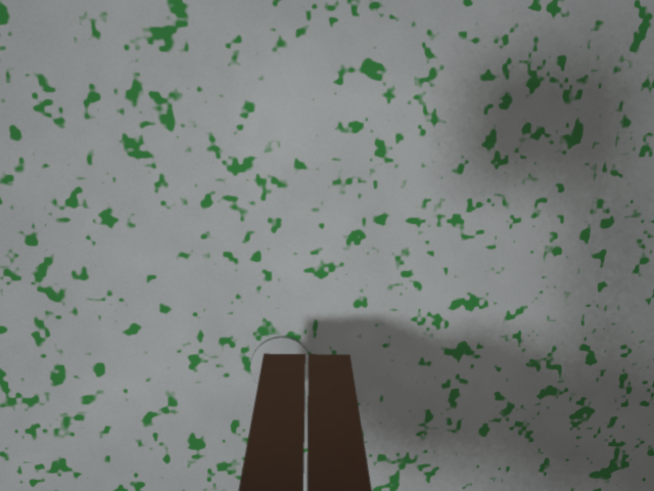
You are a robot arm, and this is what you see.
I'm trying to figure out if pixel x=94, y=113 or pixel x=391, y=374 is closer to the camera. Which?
pixel x=94, y=113
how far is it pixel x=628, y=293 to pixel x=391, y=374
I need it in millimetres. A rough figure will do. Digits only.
109
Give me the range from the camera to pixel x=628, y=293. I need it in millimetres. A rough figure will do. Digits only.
181
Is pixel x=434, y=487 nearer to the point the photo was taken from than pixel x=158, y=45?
No.
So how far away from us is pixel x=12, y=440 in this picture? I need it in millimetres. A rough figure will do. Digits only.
149
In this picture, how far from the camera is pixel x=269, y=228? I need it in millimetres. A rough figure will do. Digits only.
153
